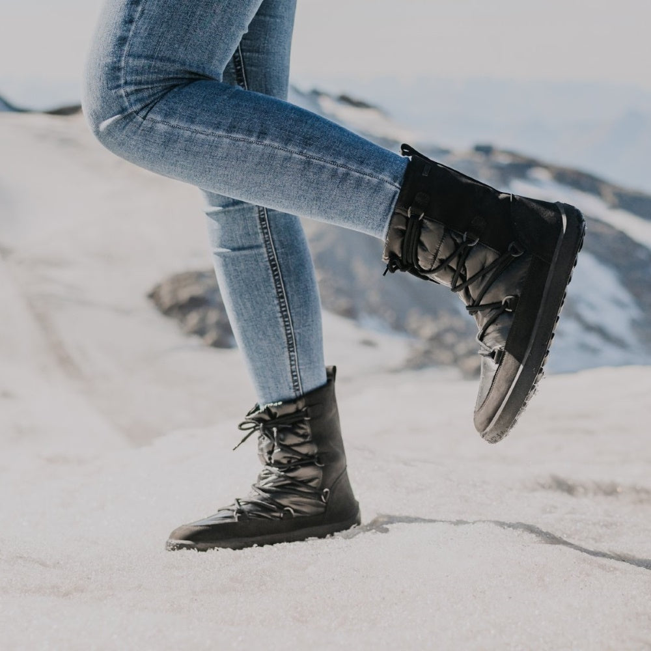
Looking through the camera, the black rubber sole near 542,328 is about 1205 mm away.
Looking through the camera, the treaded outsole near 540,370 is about 1216 mm away.
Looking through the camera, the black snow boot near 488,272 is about 1209 mm away.
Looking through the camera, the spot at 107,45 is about 1137 mm away.
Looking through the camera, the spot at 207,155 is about 1135 mm away.
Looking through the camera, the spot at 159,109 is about 1133 mm away.
